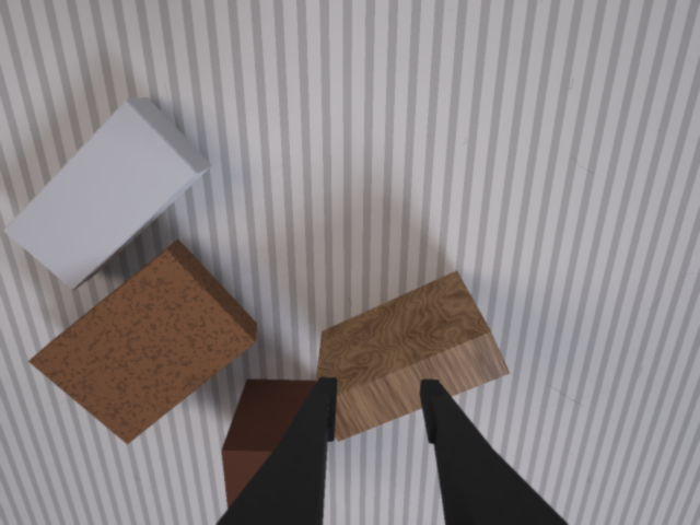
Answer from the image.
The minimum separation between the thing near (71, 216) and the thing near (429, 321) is 11 cm.
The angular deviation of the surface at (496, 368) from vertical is 90°.
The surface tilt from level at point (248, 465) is 0°.
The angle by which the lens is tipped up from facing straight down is 22°.
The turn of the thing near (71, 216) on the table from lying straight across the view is 40°.
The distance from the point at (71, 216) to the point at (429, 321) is 18 cm.
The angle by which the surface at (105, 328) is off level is 13°.
